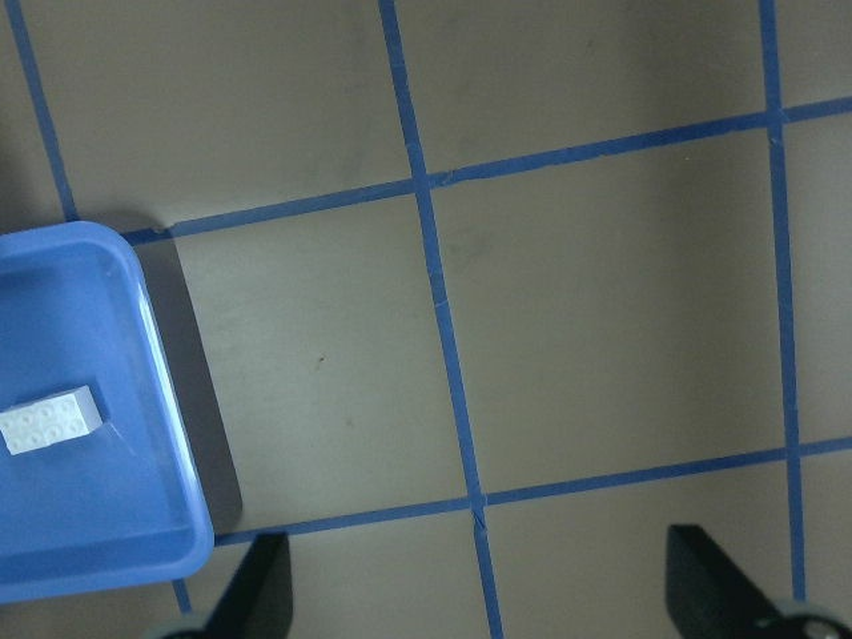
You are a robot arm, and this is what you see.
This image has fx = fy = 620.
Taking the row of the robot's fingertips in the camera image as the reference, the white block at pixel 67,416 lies above it.
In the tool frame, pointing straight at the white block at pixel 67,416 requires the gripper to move down.
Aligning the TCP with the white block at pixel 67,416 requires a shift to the left.
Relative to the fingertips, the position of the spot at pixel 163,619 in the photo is lower.
